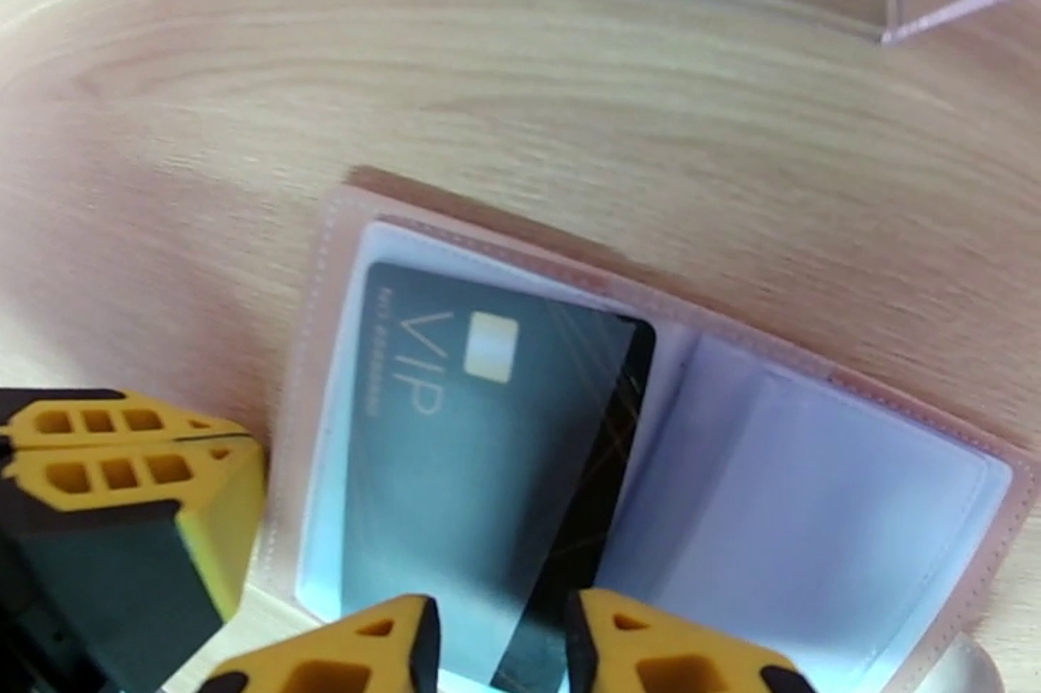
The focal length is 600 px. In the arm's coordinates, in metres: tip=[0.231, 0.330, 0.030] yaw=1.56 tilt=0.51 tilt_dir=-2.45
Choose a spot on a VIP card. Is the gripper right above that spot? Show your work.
VIP card: pixel (476, 472)
Spot straight below the gripper: (538, 572)
Gap right in the image ≈ -0.012 m
Gap up in the image ≈ 0.019 m
Image right, in the arm's axes = (cos(yaw), sin(yaw)) = (cos(1.56), sin(1.56)) = (0.011, 1.000)
Image up, in the arm's axes = (-sin(yaw), cos(yaw)) = (-1.000, 0.011)
Move = gap right × image right + gap up × image up = -0.012 × (0.011, 1.000) + 0.019 × (-1.000, 0.011) = (-0.019, -0.012) m
Target = tip + move = (0.231, 0.330) + (-0.019, -0.012) = (0.212, 0.318) m
Distance to move = √((-0.019)² + (-0.012)²) = 0.022 m
Lined up (within 0.02 m)? 0.022 ≥ 0.02, so no
